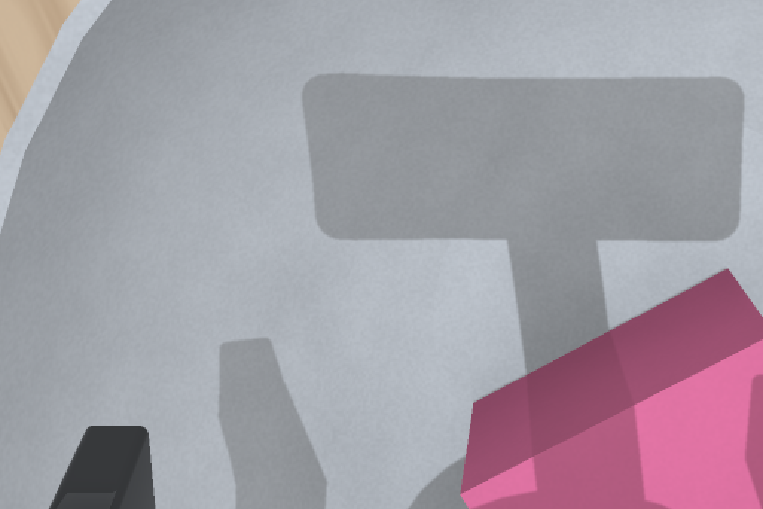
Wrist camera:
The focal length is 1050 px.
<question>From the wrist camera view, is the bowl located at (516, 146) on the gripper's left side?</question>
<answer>no</answer>
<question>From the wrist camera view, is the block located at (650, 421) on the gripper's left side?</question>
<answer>no</answer>
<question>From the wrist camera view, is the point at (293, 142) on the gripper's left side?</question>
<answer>yes</answer>
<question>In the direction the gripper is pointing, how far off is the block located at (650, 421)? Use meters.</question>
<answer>0.031m</answer>
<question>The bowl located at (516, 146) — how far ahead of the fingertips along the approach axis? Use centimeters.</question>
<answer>7.7cm</answer>
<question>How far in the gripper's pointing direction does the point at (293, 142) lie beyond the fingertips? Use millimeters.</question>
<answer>65mm</answer>
